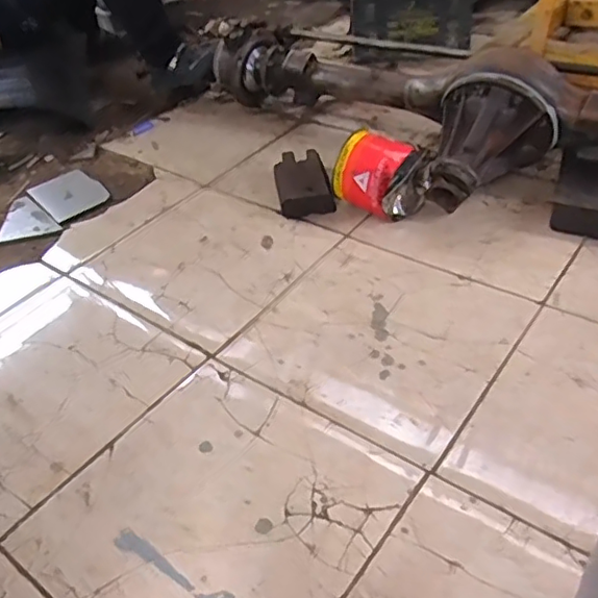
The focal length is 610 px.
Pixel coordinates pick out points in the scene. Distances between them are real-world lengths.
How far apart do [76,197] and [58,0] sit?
1.920 ft

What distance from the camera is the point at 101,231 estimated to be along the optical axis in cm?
133.1

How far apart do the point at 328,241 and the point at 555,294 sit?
44.2 cm

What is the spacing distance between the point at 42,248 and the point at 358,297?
674 millimetres

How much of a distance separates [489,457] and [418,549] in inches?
6.77

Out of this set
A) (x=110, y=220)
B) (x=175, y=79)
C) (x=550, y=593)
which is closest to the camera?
(x=550, y=593)

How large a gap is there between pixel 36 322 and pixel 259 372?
1.438 feet

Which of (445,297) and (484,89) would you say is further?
(484,89)

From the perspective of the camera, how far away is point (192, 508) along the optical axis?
81.7 centimetres

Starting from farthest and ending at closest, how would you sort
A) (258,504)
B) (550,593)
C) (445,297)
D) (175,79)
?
(175,79) > (445,297) > (258,504) > (550,593)

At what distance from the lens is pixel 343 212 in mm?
1313

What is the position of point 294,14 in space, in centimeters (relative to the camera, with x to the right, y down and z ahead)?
(-1.9, -114.4, 246.5)

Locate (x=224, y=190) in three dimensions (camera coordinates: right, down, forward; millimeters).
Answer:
(-175, -255, 1439)

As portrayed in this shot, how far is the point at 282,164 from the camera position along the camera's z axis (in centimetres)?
141.6

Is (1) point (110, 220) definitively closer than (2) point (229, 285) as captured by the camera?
No

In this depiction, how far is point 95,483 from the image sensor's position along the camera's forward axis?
2.820ft

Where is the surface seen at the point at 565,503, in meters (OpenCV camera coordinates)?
(0.337, 0.259, 0.777)

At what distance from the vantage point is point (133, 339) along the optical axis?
3.502 feet

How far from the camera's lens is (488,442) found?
0.861m

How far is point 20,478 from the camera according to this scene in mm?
870

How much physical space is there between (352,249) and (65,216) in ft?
2.214

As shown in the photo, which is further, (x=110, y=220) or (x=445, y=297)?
(x=110, y=220)

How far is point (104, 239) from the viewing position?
1310mm
